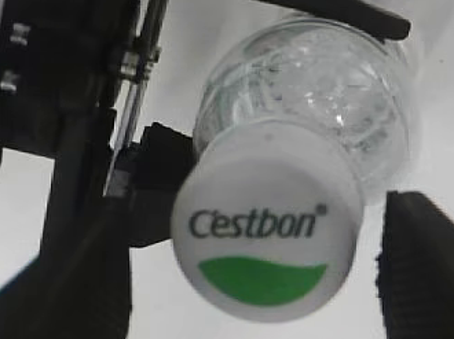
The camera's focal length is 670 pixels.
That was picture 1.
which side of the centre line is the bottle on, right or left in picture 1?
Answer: right
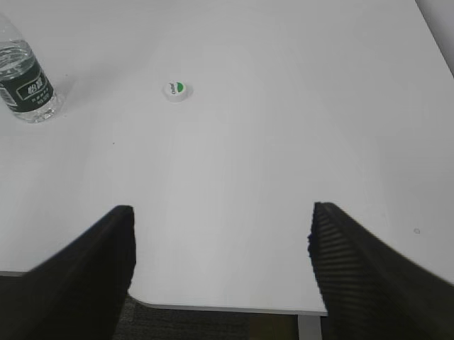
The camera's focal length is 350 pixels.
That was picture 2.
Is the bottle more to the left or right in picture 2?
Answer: left
